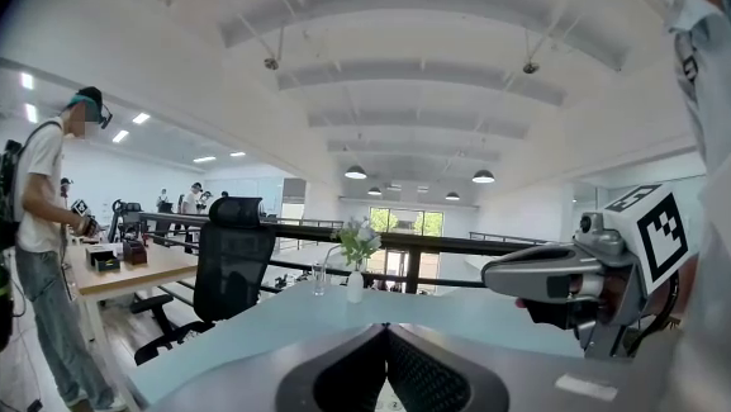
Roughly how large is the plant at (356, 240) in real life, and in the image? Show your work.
Physical size ≈ 15.5 cm
Edges: (345, 224), (368, 257)
Apparent size = √((368 − 345)² + (257 − 224)²) = 40 px
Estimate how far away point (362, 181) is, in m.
6.584
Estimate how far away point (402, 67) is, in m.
2.698
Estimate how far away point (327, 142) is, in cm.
545.0
